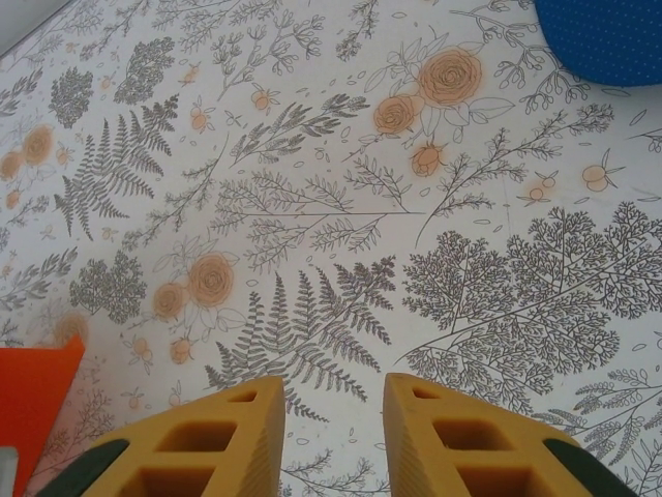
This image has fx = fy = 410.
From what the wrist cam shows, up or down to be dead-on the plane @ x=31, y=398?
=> Down
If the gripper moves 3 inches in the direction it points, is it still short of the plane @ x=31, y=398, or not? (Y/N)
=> Y
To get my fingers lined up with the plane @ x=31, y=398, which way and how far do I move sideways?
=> Left: 9.2 inches
